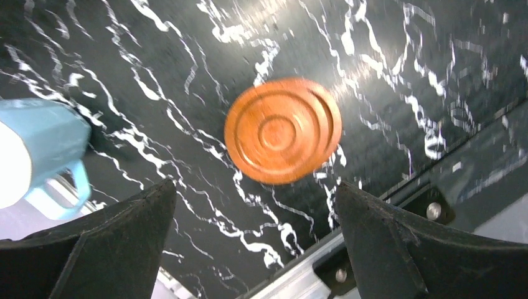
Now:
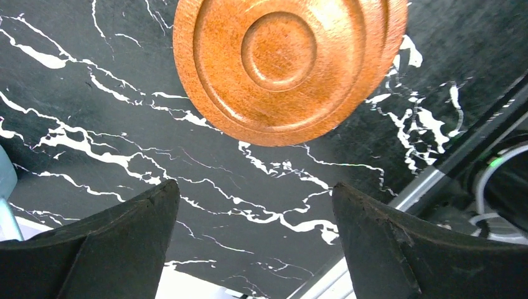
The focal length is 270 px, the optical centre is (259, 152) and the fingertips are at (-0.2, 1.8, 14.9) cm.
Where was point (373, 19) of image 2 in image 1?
[324, 133]
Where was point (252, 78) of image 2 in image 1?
[259, 141]
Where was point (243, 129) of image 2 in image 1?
[244, 165]
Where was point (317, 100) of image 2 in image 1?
[288, 163]
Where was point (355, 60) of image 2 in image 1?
[311, 150]
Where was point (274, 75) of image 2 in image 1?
[271, 143]
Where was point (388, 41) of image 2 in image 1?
[329, 146]
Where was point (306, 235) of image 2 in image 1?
[254, 254]
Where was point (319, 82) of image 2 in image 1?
[291, 154]
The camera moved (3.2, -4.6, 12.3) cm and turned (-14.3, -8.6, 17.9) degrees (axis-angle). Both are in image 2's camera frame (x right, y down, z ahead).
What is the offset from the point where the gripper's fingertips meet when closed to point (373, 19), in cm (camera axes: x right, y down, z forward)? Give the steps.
In image 1: (324, 133)
Lens distortion: small, but the parallax is too slight for a reliable depth
Depth by eye ≈ 13.4 cm
Right of the camera ≈ 5.8 cm
Down from the camera ≈ -6.7 cm
Offset = (right, down, depth) - fingertips = (5.8, -6.7, 13.4) - (-0.2, 1.8, 14.9) = (6.0, -8.5, -1.5) cm
Between the fingers? no
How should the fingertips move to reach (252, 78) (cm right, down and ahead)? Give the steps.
In image 1: (259, 141)
Lens distortion: small
Corrected for the turn = (259, 141) rotated by (14.3, 8.6, -17.9) degrees = (286, 66)
Disparity in x = 286 - 252 = 34 px
Pixels from centre = 286 - 259 = 27 px
Depth = (focal length * move right - pixels from centre * move ahead) / disparity = (270 * 3.2 - 27 * 12.3) / 34 = (864 - 332.1) / 34 = 531.9 / 34 = 15.6 cm
Right of the camera = (x - centre x) * depth / focal length = (252 - 259) * 15.6 / 270 = -0.4 cm
Down from the camera = (y - centre y) * depth / focal length = (78 - 152) * 15.6 / 270 = -4.3 cm
Offset = (right, down, depth) - fingertips = (-0.4, -4.3, 15.6) - (-0.2, 1.8, 14.9) = (-0.2, -6.1, 0.7) cm
Between the fingers? no
